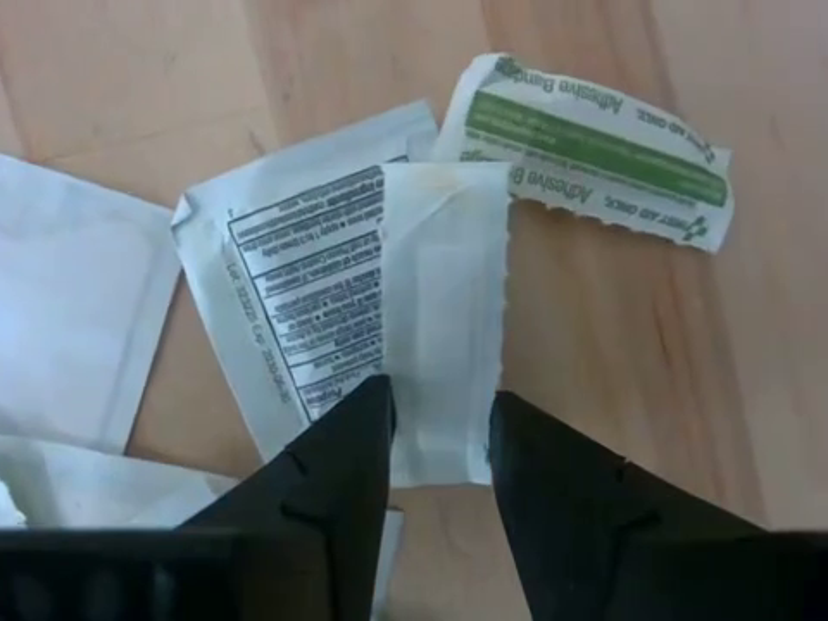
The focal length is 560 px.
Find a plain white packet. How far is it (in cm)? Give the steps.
Position in the image: (442, 261)
Opposite edges: (438, 483), (447, 164)
Apparent size = sqrt((447 - 438)**2 + (483 - 164)**2) = 319 px
Physical size ~ 5.5 cm
Depth = focal length * physical size / apparent size = 560 * 5.5 / 319 = 9.7 cm
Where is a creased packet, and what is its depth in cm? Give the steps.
Position in the image: (611, 161)
Opposite edges: (451, 106), (731, 198)
Apparent size = sqrt((731 - 451)**2 + (198 - 106)**2) = 295 px
Physical size ~ 5.3 cm
Depth = focal length * physical size / apparent size = 560 * 5.3 / 295 = 10.1 cm
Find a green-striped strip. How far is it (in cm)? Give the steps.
Position in the image: (501, 118)
Opposite edges: (472, 108), (727, 193)
Apparent size = sqrt((727 - 472)**2 + (193 - 108)**2) = 269 px
Physical size ~ 4.8 cm
Depth = focal length * physical size / apparent size = 560 * 4.8 / 269 = 10.0 cm
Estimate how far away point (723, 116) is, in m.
0.10
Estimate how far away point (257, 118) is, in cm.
9.3
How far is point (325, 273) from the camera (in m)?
0.10
